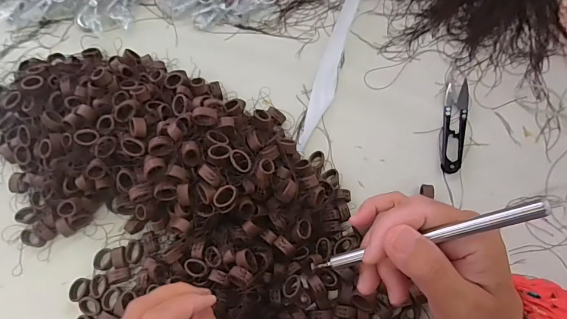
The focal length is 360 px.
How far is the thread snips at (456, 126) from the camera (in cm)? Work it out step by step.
Edge pixels: (463, 80), (455, 173)
Physical size ≈ 9.4 cm
Apparent size = √((463 − 455)² + (173 − 80)²) = 93 px
Distance from the camera = focal length × physical size ÷ apparent size = 360 × 9.4 ÷ 93 = 36.4 cm
